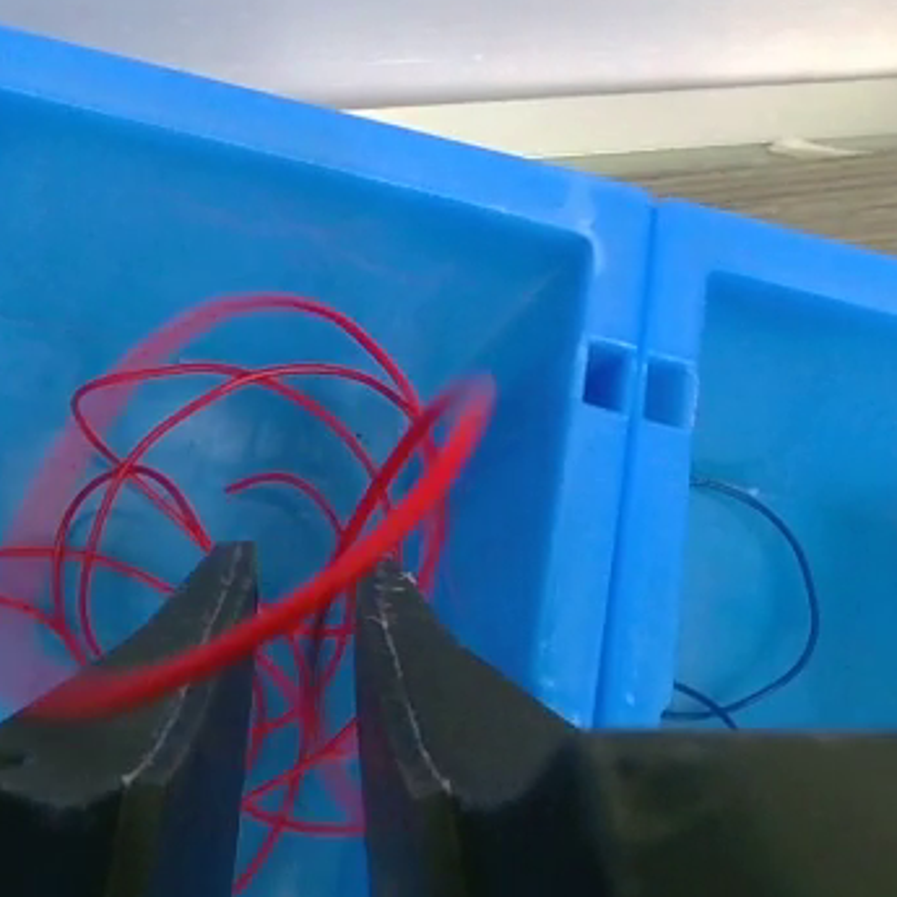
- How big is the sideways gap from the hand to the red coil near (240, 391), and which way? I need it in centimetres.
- 1.8 cm to the left.
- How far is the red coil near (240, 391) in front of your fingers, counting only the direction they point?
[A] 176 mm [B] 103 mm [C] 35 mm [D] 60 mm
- B
